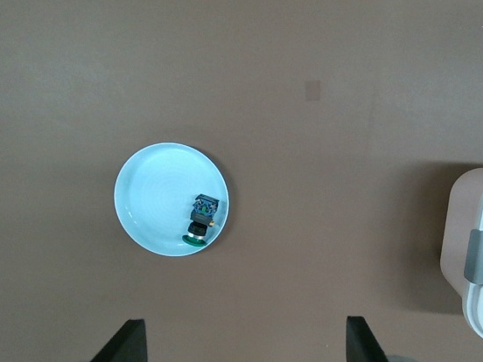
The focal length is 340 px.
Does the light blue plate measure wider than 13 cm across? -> yes
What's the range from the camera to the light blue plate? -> 54.5 cm
